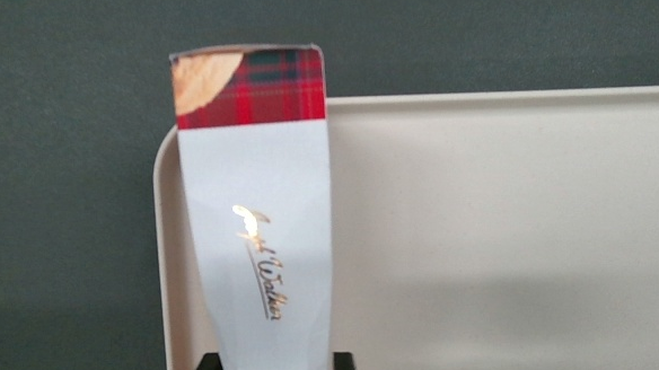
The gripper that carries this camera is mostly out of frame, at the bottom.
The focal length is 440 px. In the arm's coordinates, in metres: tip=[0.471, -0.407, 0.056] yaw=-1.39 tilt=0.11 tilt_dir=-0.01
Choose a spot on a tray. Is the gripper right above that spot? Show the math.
Tray: pixel (499, 227)
Going straight down, the gripper lands at: (273, 368)
Gap right in the picture ≈ 0.105 m
Gap up in the picture ≈ 0.049 m
Picture right, in the arm's axes = (cos(yaw), sin(yaw)) = (cos(-1.39), sin(-1.39)) = (0.180, -0.984)
Picture up, in the arm's axes = (-sin(yaw), cos(yaw)) = (0.984, 0.180)
Move = gap right · picture right + gap up · picture up = 0.105 · (0.180, -0.984) + 0.049 · (0.984, 0.180) = (0.067, -0.095) m
New position = tip + move = (0.471, -0.407) + (0.067, -0.095) = (0.538, -0.502) m
Distance to move = √(0.067² + (-0.095)²) = 0.116 m
Lined up (within 0.02 m)? 0.116 ≥ 0.02, so no
